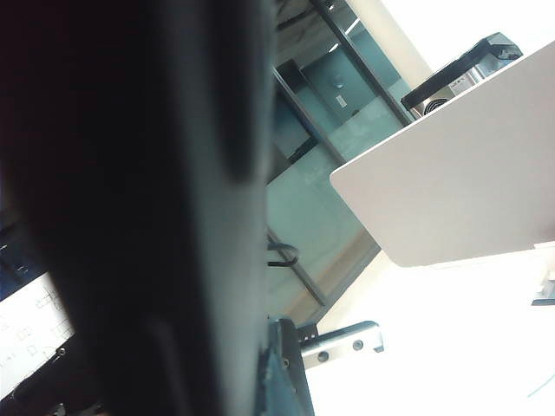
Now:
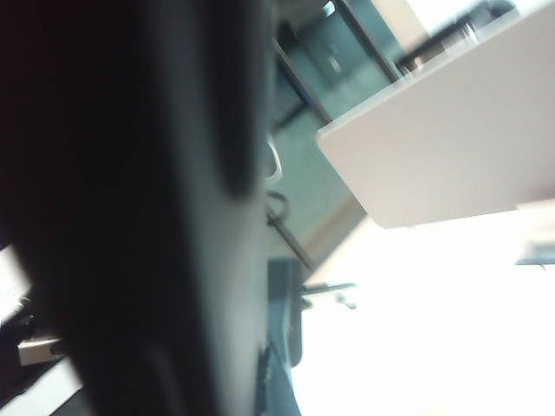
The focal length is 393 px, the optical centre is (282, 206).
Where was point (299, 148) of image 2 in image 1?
[309, 183]
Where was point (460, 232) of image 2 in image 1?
[477, 266]
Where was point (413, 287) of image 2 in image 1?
[433, 323]
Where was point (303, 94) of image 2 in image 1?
[311, 130]
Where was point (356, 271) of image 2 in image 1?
[374, 307]
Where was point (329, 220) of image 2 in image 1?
[340, 254]
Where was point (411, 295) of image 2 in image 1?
[432, 331]
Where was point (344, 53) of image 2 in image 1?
[350, 90]
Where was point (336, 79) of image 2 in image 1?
[344, 115]
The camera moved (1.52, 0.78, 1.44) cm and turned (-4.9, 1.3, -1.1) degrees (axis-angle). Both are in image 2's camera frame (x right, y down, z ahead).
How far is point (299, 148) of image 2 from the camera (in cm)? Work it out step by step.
In image 1: (309, 183)
Lens distortion: small
Corrected for the turn = (309, 183) rotated by (4.9, -1.3, 1.1) degrees = (301, 150)
Parallax in x = 301 − 299 = 2 px, too small to triangulate
Depth ≈ 336.6 cm
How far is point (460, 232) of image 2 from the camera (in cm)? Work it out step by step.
In image 1: (477, 266)
Lens distortion: small
Corrected for the turn = (477, 266) rotated by (4.9, -1.3, 1.1) degrees = (463, 235)
Parallax in x = 463 − 460 = 3 px, too small to triangulate
Depth ≈ 85.6 cm
